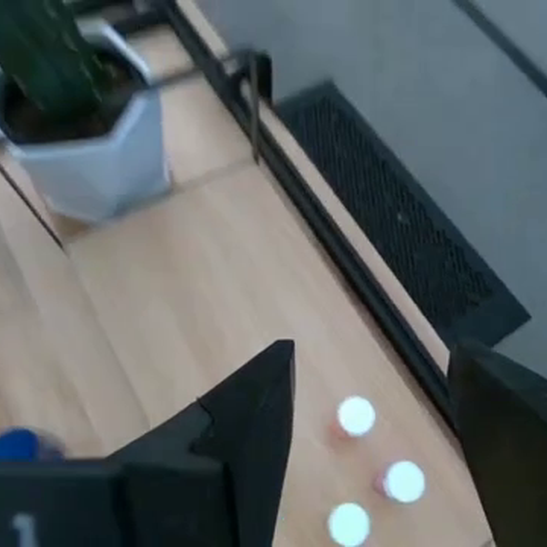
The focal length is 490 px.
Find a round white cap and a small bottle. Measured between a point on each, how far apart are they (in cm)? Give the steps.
Round white cap: pixel (348, 523), depth ≈ 32.1 cm
Small bottle: pixel (400, 483), depth ≈ 33.1 cm
Gap across the image ≈ 4.2 cm
Depth gap = 33.1 − 32.1 = 1.0 cm
Distance = √(gap across the image² + depth gap²) = √(4.2² + 1.0²) = 4.3 cm
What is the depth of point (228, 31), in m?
1.820
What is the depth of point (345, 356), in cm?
42.8
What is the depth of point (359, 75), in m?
1.792
